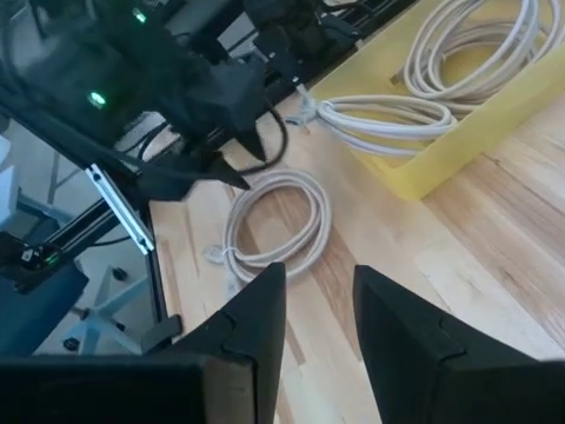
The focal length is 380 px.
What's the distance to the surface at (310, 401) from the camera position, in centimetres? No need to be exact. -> About 34 centimetres from the camera.
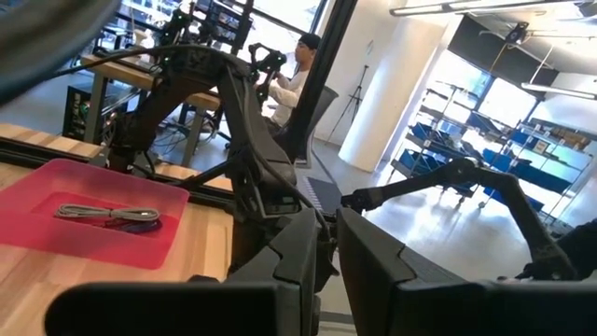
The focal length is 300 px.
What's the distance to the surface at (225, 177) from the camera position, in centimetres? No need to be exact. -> About 90 centimetres from the camera.
